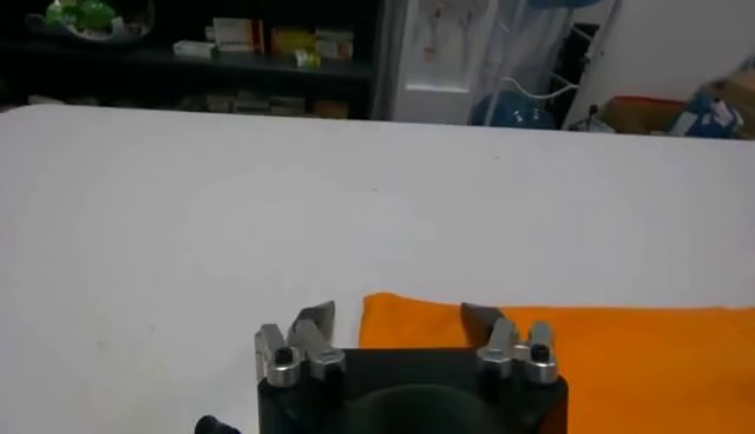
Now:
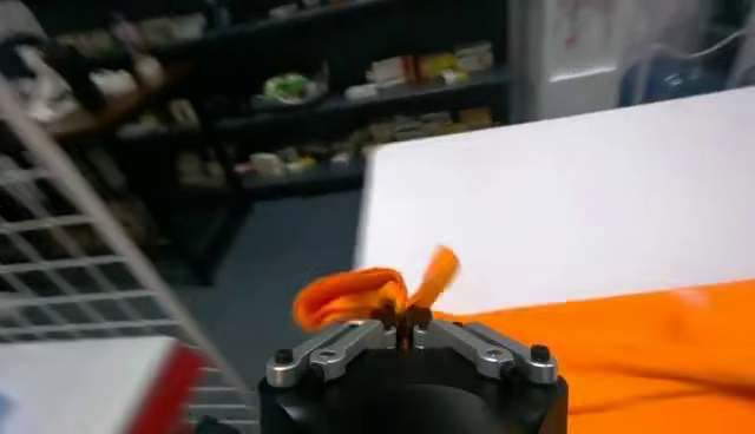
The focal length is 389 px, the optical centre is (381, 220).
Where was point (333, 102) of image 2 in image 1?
[154, 53]
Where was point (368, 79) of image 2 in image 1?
[207, 38]
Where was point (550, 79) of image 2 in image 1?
[406, 86]
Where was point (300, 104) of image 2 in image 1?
[100, 42]
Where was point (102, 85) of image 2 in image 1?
out of view
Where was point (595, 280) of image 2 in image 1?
out of view
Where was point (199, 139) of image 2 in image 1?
out of view
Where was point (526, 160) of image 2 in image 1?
[236, 173]
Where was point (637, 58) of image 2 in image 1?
[490, 89]
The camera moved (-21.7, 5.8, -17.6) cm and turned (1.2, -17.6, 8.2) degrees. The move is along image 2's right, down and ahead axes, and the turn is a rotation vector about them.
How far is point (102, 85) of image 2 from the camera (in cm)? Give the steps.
Match in image 1: out of view, so can't triangulate
Depth ≈ 138.4 cm
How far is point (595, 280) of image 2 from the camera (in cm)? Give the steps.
Match in image 1: out of view, so can't triangulate
Depth ≈ 35.3 cm
